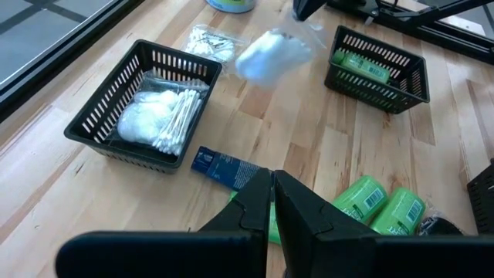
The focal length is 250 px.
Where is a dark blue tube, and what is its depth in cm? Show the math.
Pixel: (225, 167)
Opposite edges: (219, 182), (229, 155)
Apparent size = √((229 - 219)² + (182 - 155)²) = 29 px
Physical size ≈ 3.2 cm
Distance from the camera = focal length × physical size / apparent size = 250 × 3.2 / 29 = 27.6 cm
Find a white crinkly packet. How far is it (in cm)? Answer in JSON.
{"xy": [272, 56], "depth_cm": 26.9}
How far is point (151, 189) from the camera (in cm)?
27.2
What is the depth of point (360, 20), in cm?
55.7
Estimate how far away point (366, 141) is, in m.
0.366
